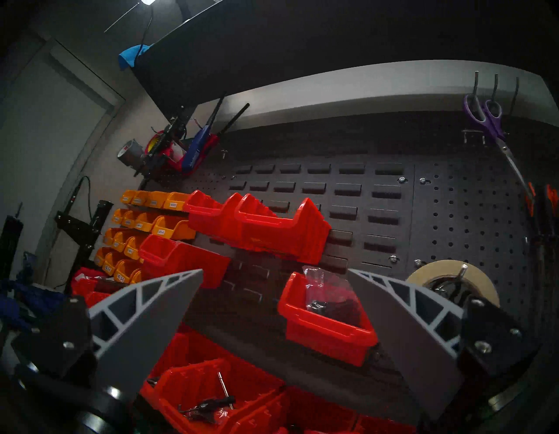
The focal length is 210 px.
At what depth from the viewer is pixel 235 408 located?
0.28 meters

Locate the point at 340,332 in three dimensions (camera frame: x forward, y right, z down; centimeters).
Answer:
(18.9, 6.0, 11.0)

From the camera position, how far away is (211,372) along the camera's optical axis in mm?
286

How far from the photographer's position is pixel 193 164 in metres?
0.54

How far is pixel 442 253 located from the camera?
0.993ft

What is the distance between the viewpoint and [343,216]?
0.40m

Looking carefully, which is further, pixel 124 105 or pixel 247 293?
pixel 124 105

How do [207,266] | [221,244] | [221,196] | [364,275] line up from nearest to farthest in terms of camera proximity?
[364,275] → [207,266] → [221,244] → [221,196]

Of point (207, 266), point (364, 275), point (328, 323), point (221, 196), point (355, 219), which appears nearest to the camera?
point (364, 275)

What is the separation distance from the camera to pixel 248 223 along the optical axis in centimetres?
29.0

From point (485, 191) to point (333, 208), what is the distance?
0.894ft

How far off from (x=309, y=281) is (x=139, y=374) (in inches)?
8.30

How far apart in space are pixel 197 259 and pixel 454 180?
48.8 cm

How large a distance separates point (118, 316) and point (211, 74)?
2.815 ft

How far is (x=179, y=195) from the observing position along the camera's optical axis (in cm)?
57.4

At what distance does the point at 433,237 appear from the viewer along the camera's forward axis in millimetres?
318

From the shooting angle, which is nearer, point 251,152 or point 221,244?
point 221,244

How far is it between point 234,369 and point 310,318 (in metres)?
0.23

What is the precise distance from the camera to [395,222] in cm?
35.6

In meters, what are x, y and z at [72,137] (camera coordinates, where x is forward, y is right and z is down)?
(1.573, -1.844, -0.708)

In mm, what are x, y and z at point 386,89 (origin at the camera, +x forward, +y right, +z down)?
(618, 351, -400)

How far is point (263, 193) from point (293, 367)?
1.204 ft

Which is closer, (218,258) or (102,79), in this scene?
(218,258)
